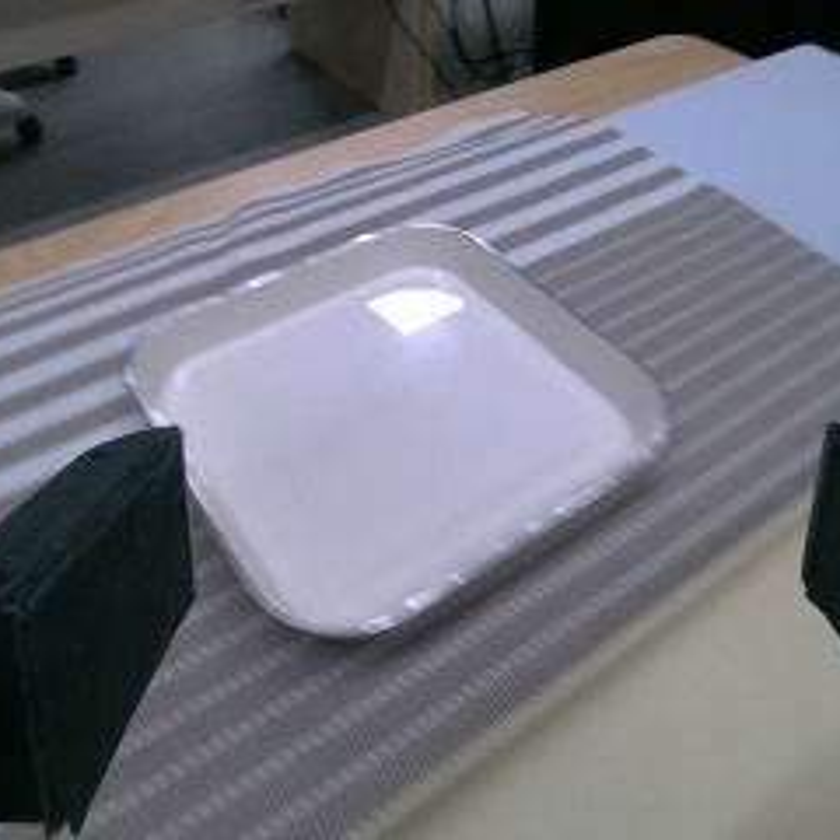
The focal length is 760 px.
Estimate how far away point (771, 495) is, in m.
0.249
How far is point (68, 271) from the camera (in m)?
0.359
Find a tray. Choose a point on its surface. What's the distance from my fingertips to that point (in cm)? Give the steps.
Where the fingertips would meet: at (488, 462), depth ≈ 11.2 cm
Tray: at (407, 411), depth ≈ 27.4 cm
Forward = object depth − fingertip depth = 27.4 − 11.2 = 16.2 cm
Right of the fingertips ≈ -1.4 cm
Down from the fingertips ≈ -0.9 cm
Straight-line distance = √(forward² + right² + down²) = √(16.2² + (-1.4)² + (-0.9)²) = 16.3 cm
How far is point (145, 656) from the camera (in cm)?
8.3
